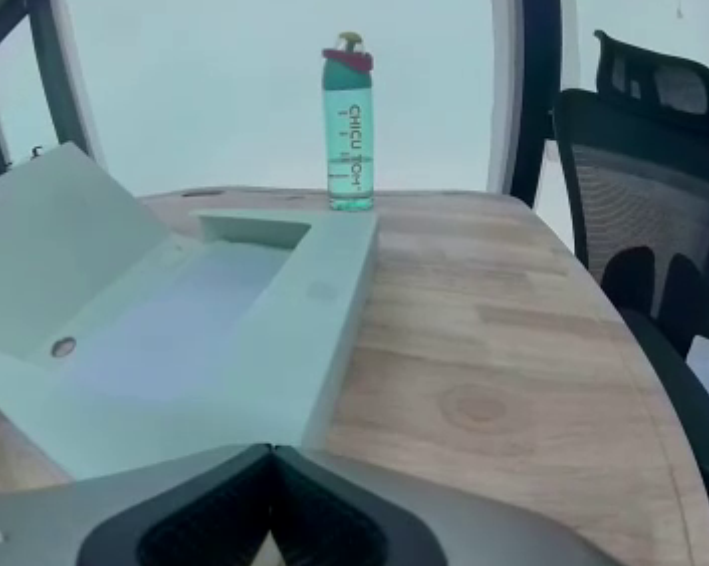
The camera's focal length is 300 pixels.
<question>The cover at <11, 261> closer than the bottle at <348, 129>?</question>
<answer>Yes.</answer>
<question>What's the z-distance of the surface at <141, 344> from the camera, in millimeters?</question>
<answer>209 mm or so.</answer>
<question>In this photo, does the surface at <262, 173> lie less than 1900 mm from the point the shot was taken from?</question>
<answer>Yes.</answer>
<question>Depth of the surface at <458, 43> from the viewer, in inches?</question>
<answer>It's about 27.1 in away.</answer>
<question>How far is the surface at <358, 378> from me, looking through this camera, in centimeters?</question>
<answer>About 21.1 cm from the camera.</answer>
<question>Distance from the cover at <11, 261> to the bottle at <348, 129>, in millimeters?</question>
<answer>Close to 475 mm.</answer>
